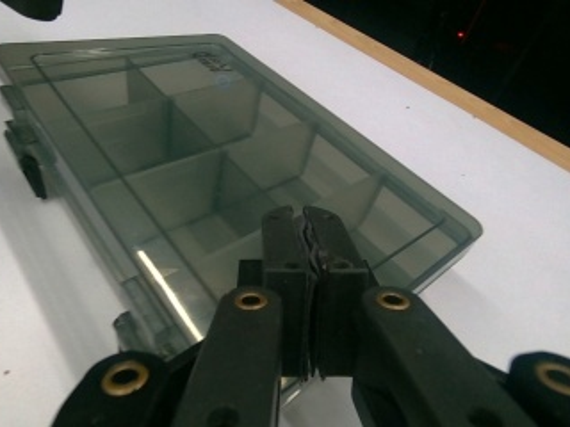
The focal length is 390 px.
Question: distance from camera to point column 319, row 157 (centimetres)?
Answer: 21.6 centimetres

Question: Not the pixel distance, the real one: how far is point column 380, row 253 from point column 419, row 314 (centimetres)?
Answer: 8.9 centimetres

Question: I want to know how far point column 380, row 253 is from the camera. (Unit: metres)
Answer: 0.154 metres

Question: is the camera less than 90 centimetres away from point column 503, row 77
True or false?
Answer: false

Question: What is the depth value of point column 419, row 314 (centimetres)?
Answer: 6.6 centimetres

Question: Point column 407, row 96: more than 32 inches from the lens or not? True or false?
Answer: false

